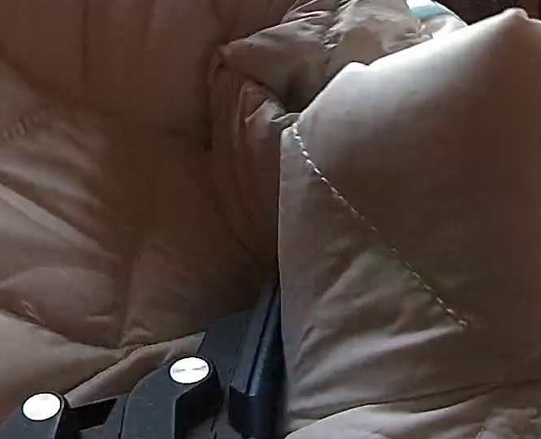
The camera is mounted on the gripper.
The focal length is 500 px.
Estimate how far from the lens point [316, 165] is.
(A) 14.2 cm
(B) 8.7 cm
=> (B) 8.7 cm
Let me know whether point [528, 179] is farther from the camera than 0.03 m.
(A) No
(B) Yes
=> (B) Yes
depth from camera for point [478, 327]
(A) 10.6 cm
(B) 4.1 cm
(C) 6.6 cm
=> (C) 6.6 cm
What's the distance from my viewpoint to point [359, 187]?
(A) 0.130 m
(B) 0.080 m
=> (B) 0.080 m
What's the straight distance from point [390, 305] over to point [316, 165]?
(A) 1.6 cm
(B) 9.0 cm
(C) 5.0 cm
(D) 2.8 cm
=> (D) 2.8 cm
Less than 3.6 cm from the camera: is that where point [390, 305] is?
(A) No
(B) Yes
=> (A) No
